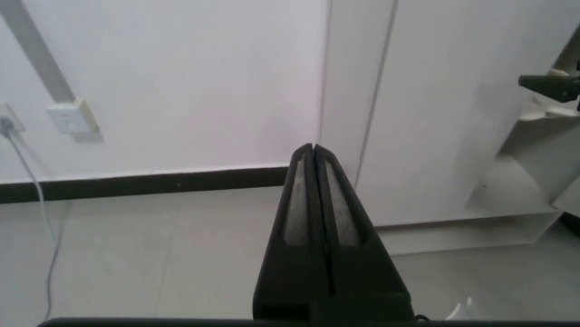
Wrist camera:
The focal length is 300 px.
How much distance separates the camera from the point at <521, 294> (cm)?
65.4 cm

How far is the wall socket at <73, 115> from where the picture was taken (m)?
0.591 m

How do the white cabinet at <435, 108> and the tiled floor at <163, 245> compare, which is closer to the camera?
the white cabinet

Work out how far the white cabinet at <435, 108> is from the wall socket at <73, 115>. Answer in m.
0.670 m

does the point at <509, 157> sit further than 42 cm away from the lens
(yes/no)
yes

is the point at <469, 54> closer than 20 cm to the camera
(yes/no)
no

